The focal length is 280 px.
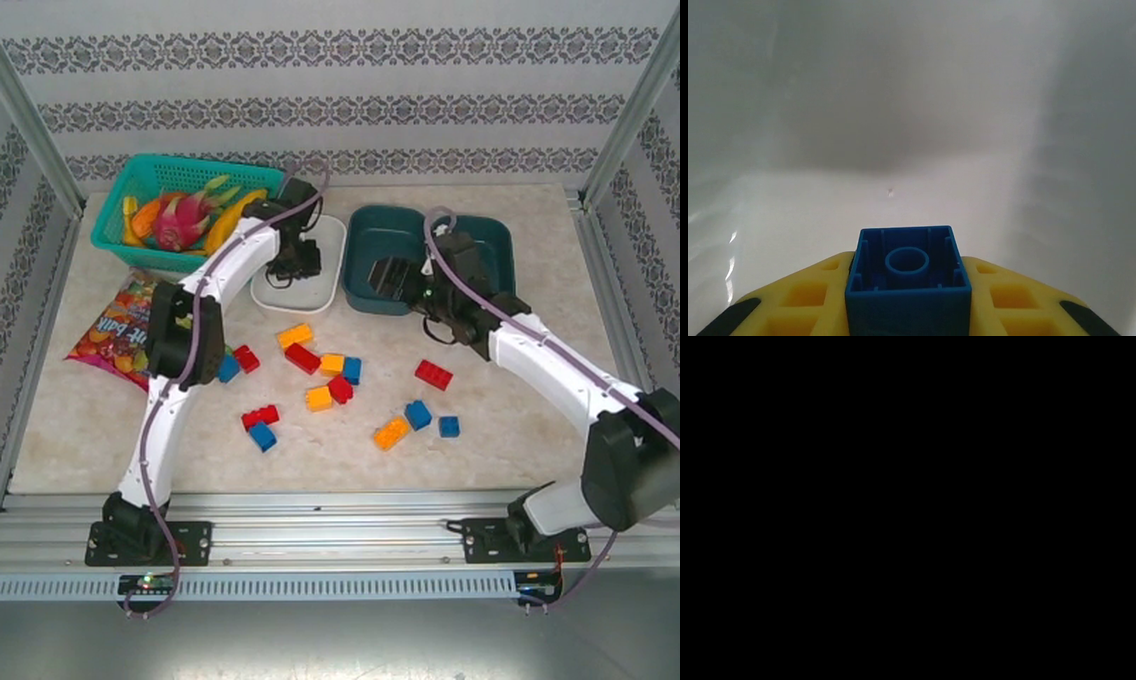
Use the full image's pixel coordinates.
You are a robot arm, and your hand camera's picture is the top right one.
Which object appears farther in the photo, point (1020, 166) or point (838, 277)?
point (1020, 166)

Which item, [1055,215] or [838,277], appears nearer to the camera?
[838,277]

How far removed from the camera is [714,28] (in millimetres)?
101

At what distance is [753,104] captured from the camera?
0.114 m

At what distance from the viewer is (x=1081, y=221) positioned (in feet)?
0.361

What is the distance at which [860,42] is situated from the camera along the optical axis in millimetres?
121

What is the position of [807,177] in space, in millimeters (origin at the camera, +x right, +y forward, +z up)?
(-46, 127, -4)

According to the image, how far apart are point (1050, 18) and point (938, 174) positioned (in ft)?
0.284

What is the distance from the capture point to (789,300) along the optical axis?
63 mm

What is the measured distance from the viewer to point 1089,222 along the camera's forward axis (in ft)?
0.349

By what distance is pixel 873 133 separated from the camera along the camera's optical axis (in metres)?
0.128

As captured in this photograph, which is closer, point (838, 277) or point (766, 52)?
point (838, 277)

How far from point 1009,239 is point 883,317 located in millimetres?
92

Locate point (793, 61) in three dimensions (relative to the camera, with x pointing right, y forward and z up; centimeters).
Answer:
(-4.9, 11.7, 4.7)

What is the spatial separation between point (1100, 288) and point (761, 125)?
0.148m

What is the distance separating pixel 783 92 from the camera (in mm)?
119

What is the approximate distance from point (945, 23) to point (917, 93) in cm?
3.4
